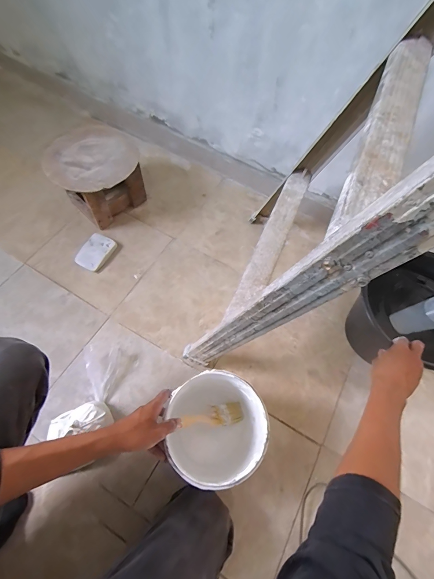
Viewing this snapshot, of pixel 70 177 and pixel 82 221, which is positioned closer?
pixel 70 177

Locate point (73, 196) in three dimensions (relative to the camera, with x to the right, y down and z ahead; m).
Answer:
(-0.406, -0.264, 0.834)

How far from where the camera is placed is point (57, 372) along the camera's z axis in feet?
2.28

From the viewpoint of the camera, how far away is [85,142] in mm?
791

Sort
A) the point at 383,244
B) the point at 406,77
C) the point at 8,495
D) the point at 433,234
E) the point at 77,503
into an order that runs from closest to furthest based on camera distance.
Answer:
1. the point at 433,234
2. the point at 383,244
3. the point at 8,495
4. the point at 406,77
5. the point at 77,503

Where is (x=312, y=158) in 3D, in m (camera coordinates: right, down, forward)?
(0.217, -0.295, 0.666)

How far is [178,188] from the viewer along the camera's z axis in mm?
960

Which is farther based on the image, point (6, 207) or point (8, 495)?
point (6, 207)

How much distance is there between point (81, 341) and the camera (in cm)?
72.8

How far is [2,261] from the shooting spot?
80.3 centimetres

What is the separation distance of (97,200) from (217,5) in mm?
515

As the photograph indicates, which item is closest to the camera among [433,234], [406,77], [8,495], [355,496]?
[433,234]

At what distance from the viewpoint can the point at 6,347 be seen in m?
0.41

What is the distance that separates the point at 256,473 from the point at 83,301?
58.5cm

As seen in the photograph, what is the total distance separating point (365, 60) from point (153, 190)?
0.63m

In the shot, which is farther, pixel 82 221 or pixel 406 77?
pixel 82 221

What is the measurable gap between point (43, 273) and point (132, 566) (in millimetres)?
676

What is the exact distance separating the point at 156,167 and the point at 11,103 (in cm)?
65.0

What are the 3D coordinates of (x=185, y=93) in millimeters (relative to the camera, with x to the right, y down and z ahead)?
(-93, -572, 861)

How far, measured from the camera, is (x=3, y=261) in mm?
802

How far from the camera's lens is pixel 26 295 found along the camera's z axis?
0.77m

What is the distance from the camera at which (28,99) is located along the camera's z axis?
1114 millimetres

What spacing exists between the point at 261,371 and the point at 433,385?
17.17 inches
